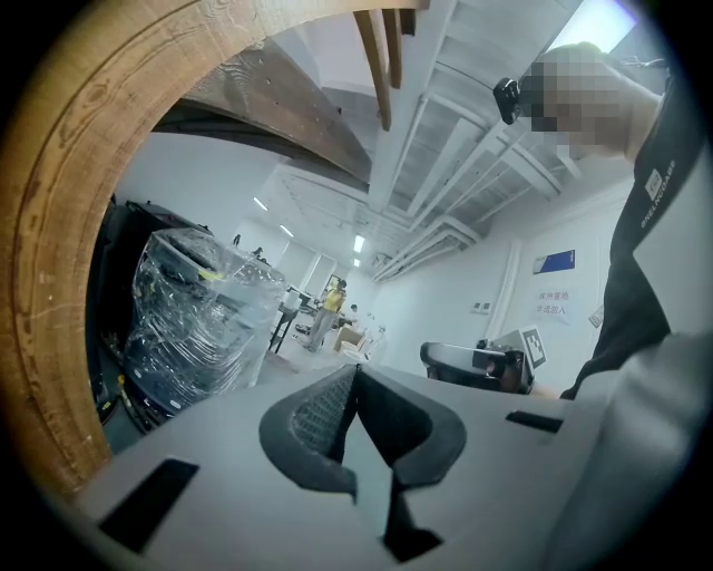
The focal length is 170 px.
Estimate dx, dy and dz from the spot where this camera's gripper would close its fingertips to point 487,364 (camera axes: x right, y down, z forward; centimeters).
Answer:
(14.3, 3.9, 4.3)

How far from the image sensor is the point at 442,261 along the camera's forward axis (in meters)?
2.323

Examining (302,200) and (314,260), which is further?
(314,260)

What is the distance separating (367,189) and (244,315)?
2.203 metres

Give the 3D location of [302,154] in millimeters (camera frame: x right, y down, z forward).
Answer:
(-789, -1916, 2085)

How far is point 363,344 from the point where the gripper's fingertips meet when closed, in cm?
379.3

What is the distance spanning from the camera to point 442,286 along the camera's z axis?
204.5cm

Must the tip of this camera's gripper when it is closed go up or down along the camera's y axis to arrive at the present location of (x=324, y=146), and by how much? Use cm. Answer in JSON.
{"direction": "up", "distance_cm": 64.6}

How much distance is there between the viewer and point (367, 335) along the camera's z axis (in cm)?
392.0

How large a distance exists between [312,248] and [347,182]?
2.333 metres

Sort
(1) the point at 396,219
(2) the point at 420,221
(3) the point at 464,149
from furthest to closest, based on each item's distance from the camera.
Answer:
(1) the point at 396,219
(2) the point at 420,221
(3) the point at 464,149

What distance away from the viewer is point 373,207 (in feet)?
7.727

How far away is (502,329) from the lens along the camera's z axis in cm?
90.8

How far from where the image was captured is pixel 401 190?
6.790 ft

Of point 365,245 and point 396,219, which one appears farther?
point 365,245

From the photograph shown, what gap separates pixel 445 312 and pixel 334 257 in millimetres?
3077

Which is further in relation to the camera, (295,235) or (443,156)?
(295,235)

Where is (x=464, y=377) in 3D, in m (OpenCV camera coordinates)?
(0.122, 0.106, 0.155)

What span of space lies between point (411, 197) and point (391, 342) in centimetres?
242.5

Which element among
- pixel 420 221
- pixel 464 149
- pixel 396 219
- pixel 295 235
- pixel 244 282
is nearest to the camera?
pixel 244 282

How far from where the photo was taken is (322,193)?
2.841 m

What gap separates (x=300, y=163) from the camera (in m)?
2.204

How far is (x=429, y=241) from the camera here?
226.6cm

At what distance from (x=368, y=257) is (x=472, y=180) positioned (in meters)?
2.729

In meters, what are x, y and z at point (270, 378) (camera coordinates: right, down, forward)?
(-0.939, 1.052, 1.589)

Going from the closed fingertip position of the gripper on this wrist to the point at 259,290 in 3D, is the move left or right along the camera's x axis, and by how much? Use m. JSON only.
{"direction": "left", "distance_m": 0.406}

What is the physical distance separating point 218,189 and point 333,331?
426.9 centimetres
